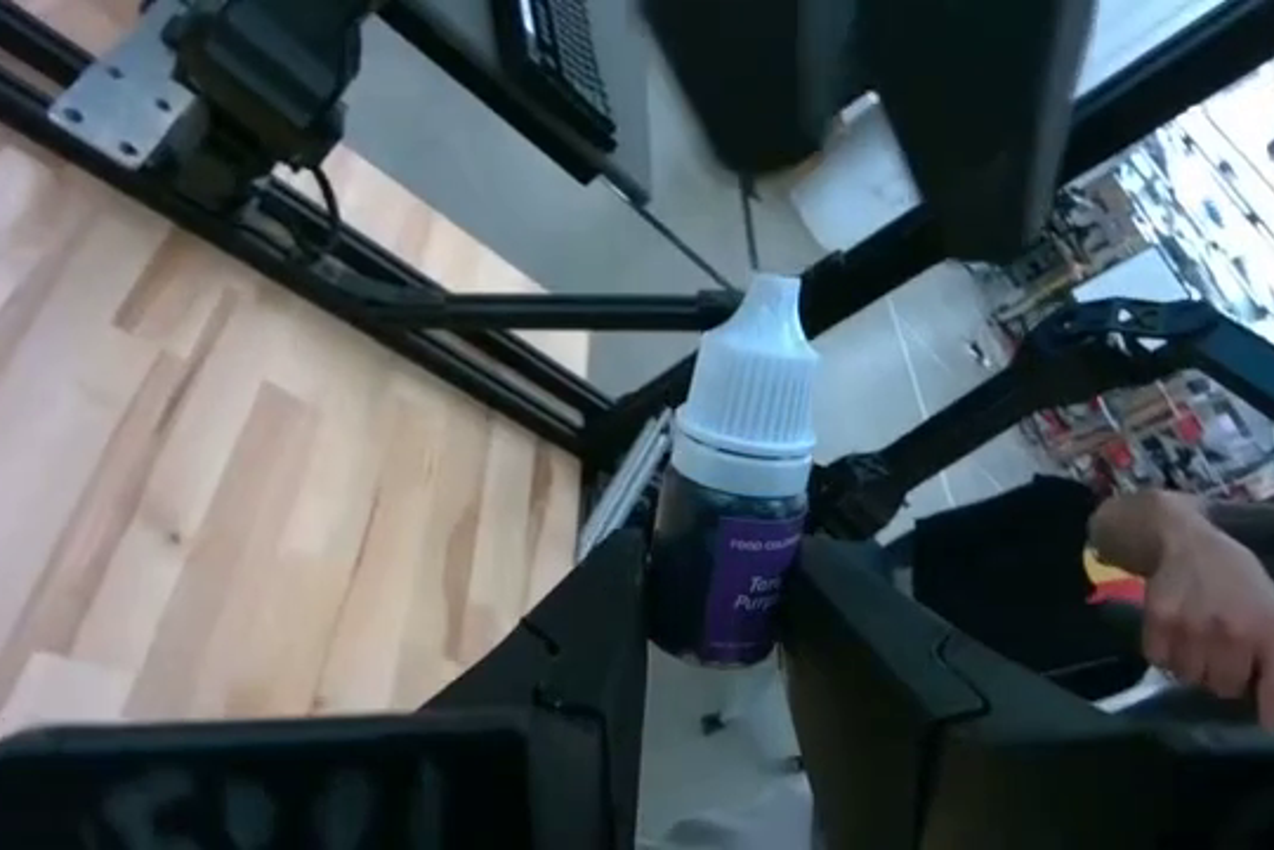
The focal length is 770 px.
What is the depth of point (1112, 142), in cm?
42.7
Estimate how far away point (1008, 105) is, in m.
0.099
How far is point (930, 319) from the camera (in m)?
5.125
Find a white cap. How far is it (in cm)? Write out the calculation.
Pixel: (741, 452)
Opposite edges: (740, 492), (757, 275)
Span in the image = sqrt((757 - 740)**2 + (492 - 275)**2) = 218 px
Physical span ~ 2.7 cm
Depth = focal length * physical span / span in the image = 770 * 2.7 / 218 = 9.5 cm
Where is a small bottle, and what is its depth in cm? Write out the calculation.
Pixel: (730, 511)
Opposite edges: (701, 664), (776, 277)
Span in the image = sqrt((776 - 701)**2 + (664 - 277)**2) = 394 px
Physical span ~ 4.8 cm
Depth = focal length * physical span / span in the image = 770 * 4.8 / 394 = 9.4 cm
